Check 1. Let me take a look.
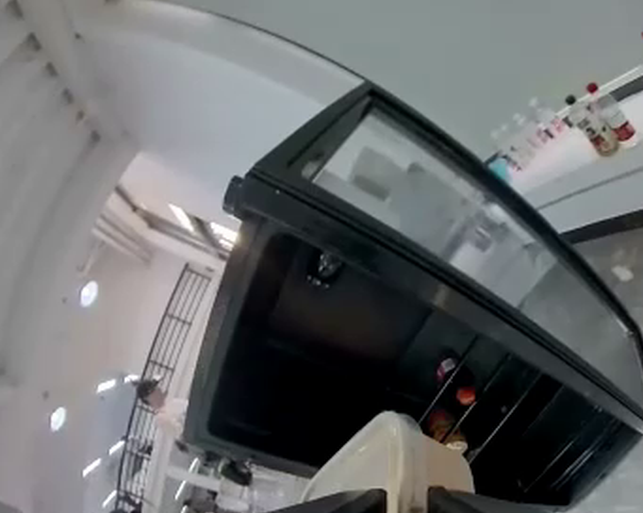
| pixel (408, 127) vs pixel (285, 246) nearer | pixel (285, 246) |
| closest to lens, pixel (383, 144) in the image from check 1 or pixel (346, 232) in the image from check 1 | pixel (346, 232) in the image from check 1 |
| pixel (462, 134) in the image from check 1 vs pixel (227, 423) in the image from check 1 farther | pixel (462, 134) in the image from check 1 |
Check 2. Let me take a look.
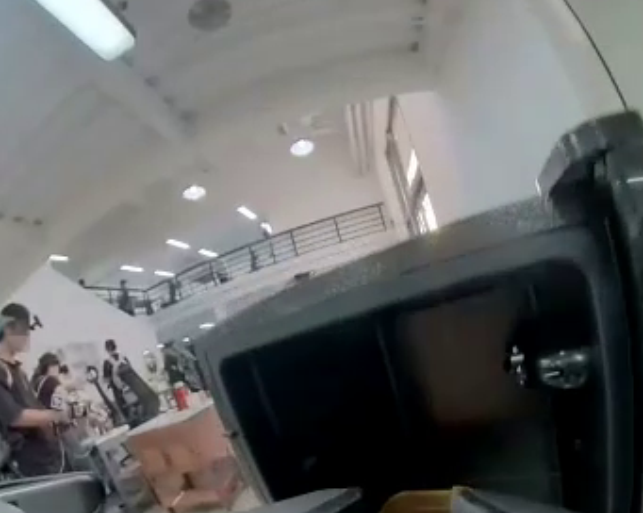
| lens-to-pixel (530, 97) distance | 117.0 centimeters |
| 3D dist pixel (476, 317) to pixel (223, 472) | 239.3 centimeters |
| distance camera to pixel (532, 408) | 34.5 centimeters |
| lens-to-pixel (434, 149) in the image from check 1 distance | 52.6 centimeters |
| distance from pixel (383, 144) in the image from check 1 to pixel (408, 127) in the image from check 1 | 10.4 centimeters |
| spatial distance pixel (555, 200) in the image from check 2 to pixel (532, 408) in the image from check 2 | 42.9 centimeters |
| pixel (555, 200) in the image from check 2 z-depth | 12.0 centimeters |
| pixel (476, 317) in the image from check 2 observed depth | 43.3 centimeters |
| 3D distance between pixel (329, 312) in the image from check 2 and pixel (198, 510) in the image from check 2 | 260.6 centimeters |
